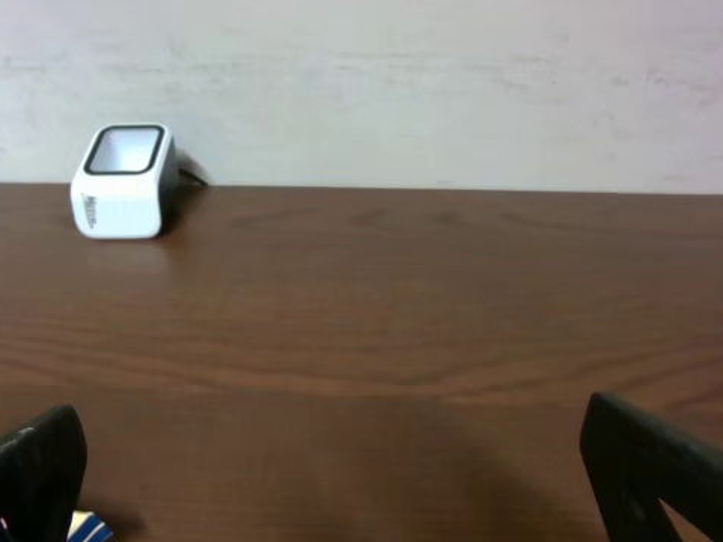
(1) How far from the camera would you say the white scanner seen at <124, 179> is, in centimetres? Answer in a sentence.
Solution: In camera coordinates, the white scanner seen at <124, 179> has a depth of 45.7 centimetres.
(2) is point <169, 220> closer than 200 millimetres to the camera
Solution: no
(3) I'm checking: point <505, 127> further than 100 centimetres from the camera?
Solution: no
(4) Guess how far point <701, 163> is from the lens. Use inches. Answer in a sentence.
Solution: Looking through the camera, point <701, 163> is about 23.1 inches away.
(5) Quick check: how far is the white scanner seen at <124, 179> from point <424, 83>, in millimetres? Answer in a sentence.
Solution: From the white scanner seen at <124, 179> to point <424, 83> it is 331 millimetres.
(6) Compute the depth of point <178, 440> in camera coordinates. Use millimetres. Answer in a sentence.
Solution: Point <178, 440> appears at a camera distance of 282 millimetres.
